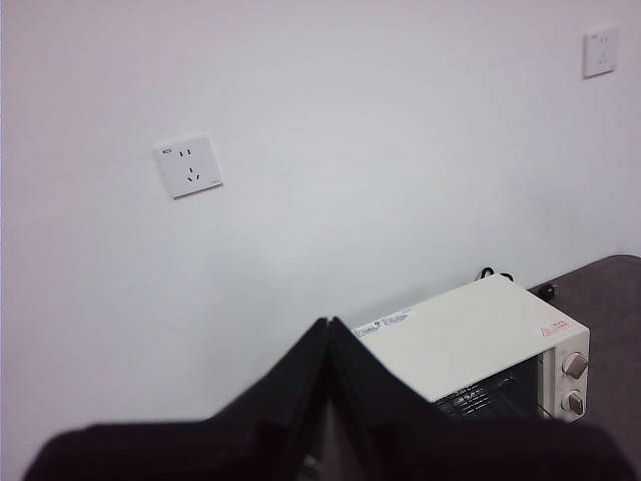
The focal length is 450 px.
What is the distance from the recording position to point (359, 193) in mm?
868

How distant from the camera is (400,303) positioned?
101.2 cm

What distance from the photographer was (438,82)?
0.838 metres

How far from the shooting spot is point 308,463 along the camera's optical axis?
0.308 feet

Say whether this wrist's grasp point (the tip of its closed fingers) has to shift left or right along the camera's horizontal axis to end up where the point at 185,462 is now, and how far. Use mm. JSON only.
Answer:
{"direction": "left", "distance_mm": 17}

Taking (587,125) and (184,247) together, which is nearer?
(184,247)

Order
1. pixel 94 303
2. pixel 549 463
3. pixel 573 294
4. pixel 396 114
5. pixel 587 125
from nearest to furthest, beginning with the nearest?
pixel 549 463
pixel 94 303
pixel 396 114
pixel 587 125
pixel 573 294

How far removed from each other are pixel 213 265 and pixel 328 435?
1.655 feet

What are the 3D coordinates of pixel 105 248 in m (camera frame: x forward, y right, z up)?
(0.739, -0.360, -0.011)

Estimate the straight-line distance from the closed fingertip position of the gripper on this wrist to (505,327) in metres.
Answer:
0.651

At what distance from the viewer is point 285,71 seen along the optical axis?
734 millimetres

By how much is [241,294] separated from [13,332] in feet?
1.213

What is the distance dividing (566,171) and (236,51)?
773 millimetres

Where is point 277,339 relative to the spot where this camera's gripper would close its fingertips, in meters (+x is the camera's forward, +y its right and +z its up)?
(0.809, -0.104, -0.172)

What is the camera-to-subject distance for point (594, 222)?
113.9 centimetres

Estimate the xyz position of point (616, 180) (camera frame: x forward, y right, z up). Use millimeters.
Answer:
(1110, 700, 146)

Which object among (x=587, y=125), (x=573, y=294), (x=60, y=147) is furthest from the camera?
(x=573, y=294)

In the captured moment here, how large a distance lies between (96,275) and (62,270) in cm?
4.9

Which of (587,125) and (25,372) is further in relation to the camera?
(587,125)

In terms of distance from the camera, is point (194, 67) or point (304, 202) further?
point (304, 202)

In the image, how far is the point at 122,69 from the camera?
2.145 feet

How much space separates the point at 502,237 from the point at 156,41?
805 millimetres

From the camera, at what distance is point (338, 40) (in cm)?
74.5

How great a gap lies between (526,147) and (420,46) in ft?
1.127

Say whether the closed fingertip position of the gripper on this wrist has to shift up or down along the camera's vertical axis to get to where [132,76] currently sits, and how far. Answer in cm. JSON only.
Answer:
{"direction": "up", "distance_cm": 26.8}

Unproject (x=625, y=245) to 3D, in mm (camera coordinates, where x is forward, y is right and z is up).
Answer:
(1214, 789, -11)

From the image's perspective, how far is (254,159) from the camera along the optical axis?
77.1 centimetres
